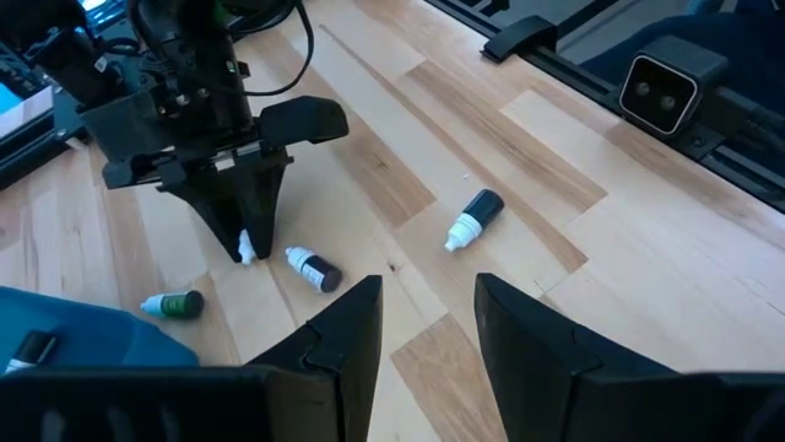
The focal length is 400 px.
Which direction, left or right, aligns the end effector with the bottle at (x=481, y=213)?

Easy: right.

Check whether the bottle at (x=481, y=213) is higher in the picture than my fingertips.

Yes.

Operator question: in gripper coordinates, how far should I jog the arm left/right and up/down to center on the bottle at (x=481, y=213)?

It's 45 mm to the right and 26 mm down.

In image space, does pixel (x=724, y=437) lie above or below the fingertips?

In the photo, pixel (x=724, y=437) is below the fingertips.

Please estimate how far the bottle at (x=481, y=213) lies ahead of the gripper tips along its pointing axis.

Still 150 mm.

